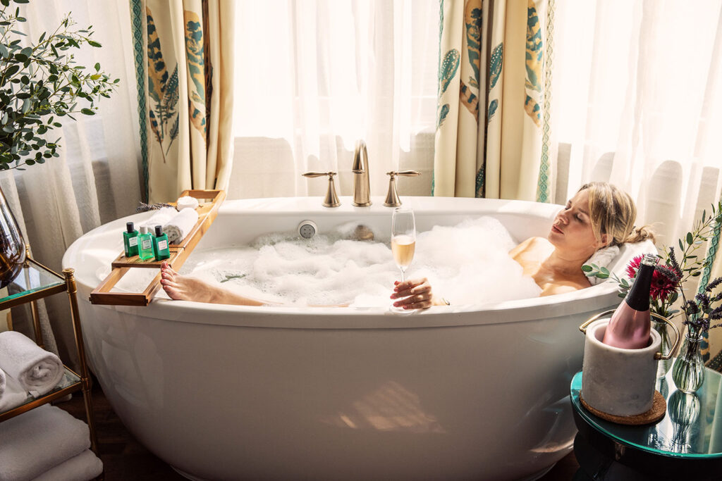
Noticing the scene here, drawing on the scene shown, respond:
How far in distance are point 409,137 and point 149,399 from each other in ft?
5.07

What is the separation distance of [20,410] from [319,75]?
1617 millimetres

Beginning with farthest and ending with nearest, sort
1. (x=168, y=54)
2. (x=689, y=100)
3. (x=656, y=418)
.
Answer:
(x=168, y=54)
(x=689, y=100)
(x=656, y=418)

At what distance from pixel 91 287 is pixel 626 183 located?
5.79ft

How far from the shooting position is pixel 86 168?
6.99ft

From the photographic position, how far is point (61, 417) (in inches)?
61.2

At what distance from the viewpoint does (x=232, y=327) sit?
1.41 meters

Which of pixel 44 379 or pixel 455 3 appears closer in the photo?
pixel 44 379

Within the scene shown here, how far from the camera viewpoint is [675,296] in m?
1.38

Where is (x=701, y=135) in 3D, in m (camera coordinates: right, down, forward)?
(1.06, -0.33, 1.88)

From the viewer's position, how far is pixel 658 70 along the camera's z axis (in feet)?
6.48

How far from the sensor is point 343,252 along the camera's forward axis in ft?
7.01

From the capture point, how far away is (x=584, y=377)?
1347 millimetres

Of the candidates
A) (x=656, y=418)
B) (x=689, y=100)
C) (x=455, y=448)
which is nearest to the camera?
(x=656, y=418)

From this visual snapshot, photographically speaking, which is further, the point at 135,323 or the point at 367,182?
the point at 367,182

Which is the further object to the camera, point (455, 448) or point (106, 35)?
point (106, 35)

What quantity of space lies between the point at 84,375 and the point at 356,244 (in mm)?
984

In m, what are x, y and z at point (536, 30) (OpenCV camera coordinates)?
(0.67, -0.81, 2.32)

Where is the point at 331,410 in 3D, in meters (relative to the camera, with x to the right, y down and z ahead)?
(-0.07, 0.42, 1.48)

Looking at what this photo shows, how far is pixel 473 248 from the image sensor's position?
2.07m

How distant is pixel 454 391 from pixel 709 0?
1.41 metres

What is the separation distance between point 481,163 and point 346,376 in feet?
4.61

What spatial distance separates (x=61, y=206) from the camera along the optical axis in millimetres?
2061
